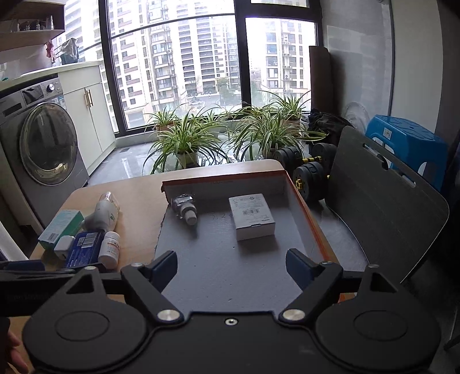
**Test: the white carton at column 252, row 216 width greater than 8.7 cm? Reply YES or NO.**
NO

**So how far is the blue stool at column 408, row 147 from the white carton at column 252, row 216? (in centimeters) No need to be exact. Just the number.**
56

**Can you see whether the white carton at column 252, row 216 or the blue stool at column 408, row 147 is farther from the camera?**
blue stool

